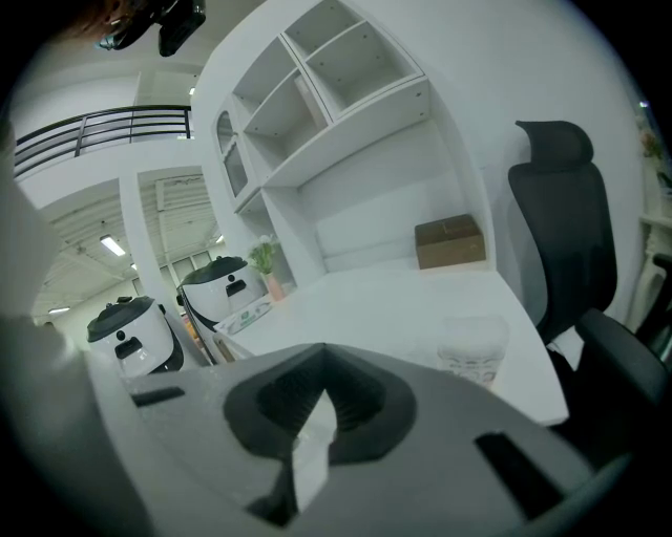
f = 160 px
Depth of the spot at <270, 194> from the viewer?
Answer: 0.645 metres
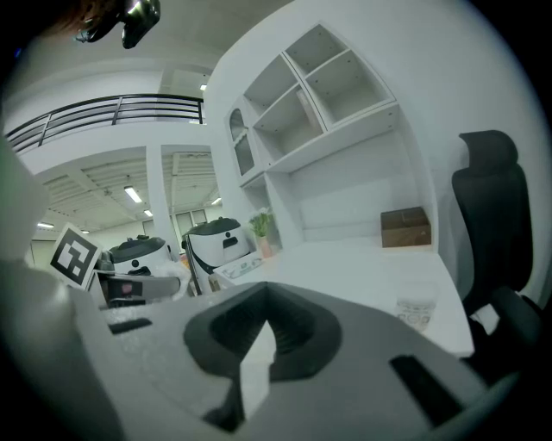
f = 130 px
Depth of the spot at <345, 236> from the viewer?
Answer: 0.701 metres
